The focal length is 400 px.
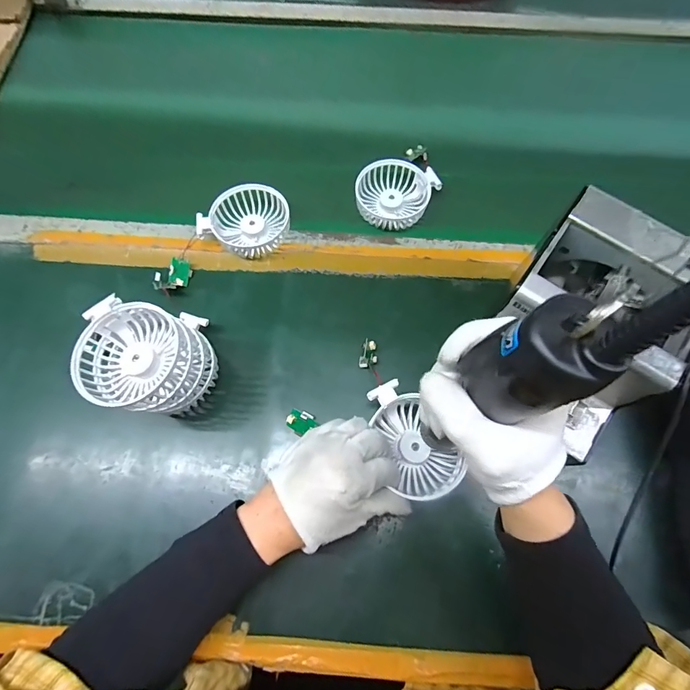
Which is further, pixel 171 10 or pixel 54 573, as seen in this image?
pixel 171 10

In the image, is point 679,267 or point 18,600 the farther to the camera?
point 18,600

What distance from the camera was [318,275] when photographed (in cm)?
45.7

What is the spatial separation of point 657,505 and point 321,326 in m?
0.369

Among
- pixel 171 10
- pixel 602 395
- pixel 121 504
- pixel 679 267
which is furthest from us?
pixel 171 10

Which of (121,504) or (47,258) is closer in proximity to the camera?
(121,504)

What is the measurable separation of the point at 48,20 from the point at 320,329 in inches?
26.57

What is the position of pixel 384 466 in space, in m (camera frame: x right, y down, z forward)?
(0.031, 0.096, 0.313)

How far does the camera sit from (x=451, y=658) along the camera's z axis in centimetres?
34.1

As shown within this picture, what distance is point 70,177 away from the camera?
551 millimetres

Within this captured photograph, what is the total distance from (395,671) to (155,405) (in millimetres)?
300

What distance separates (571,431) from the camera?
0.322m

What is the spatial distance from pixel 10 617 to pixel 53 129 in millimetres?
594

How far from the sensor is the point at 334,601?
348 millimetres

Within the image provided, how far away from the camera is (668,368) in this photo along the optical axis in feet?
0.882

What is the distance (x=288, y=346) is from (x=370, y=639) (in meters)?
0.281

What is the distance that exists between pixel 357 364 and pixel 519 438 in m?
0.225

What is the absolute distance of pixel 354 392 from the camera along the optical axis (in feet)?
1.345

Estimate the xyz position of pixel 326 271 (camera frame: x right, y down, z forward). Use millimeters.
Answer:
(-21, -84, 458)

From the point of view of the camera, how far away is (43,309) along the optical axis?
0.444m

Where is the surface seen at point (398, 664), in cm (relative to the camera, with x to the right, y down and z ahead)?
(4.5, 26.7, 33.2)

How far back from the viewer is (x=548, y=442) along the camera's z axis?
219 millimetres

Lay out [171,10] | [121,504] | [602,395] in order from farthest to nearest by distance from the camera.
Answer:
[171,10] > [121,504] > [602,395]
